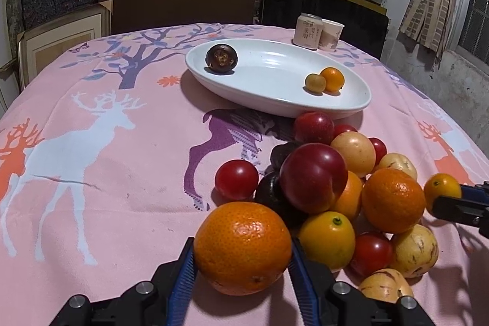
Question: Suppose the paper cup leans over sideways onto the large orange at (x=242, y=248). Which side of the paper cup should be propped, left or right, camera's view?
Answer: left

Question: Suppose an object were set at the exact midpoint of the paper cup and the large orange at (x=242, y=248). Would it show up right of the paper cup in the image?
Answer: no

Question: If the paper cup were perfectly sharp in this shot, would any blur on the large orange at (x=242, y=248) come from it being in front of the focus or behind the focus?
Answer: in front of the focus

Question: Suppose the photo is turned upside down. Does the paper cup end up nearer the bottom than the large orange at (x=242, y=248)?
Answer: yes

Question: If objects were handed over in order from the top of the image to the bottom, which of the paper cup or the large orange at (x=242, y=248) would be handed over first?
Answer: the paper cup

